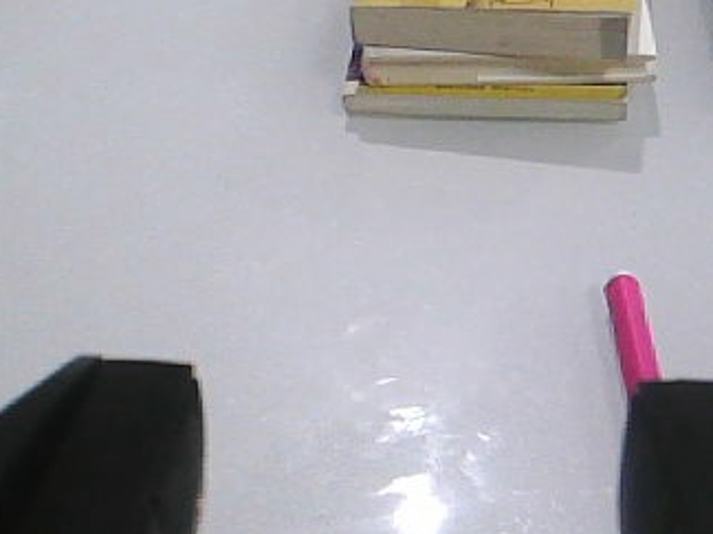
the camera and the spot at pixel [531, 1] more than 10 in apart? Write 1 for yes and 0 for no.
1
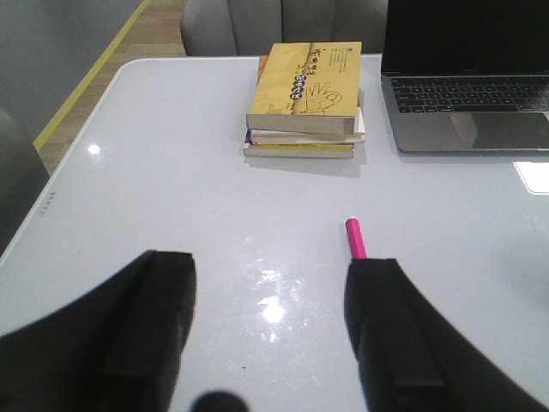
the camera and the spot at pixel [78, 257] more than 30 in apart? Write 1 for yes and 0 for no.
0
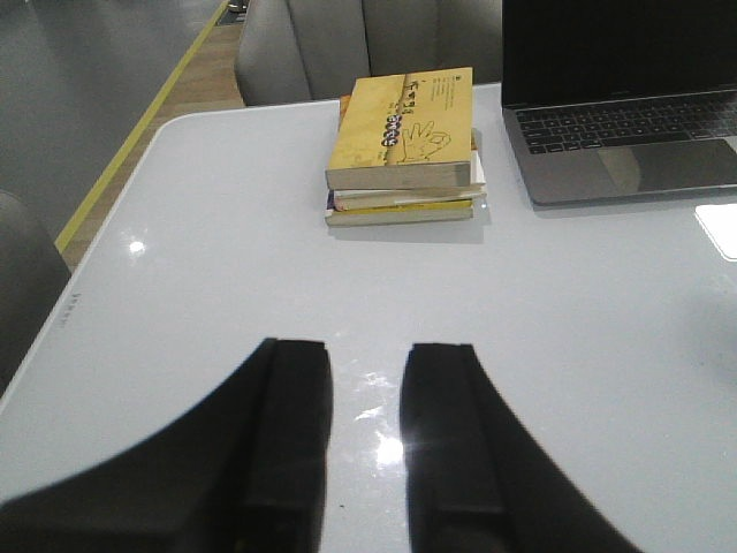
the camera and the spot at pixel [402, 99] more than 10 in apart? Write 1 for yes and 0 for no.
1
